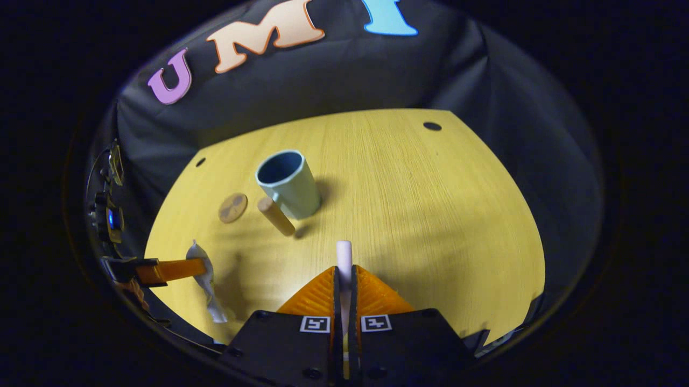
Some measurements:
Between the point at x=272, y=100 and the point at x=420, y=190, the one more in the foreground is the point at x=420, y=190.
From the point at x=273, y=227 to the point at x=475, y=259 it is 0.33 meters.
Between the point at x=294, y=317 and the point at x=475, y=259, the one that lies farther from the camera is the point at x=475, y=259.
